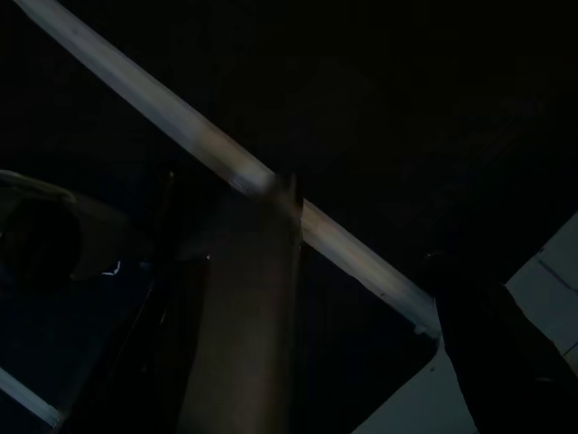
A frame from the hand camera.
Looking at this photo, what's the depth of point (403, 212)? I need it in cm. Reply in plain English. The estimated depth of point (403, 212) from the camera is 65.2 cm.
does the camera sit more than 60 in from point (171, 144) Nope
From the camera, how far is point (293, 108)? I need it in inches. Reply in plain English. The distance between the lens and point (293, 108) is 24.3 in.
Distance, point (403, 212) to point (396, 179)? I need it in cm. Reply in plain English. Between point (403, 212) and point (396, 179), the distance is 6.0 cm.
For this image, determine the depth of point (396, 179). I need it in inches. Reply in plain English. Point (396, 179) is at a depth of 25.2 in.
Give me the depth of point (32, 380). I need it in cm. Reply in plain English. From where the picture was taken, point (32, 380) is about 77.6 cm away.
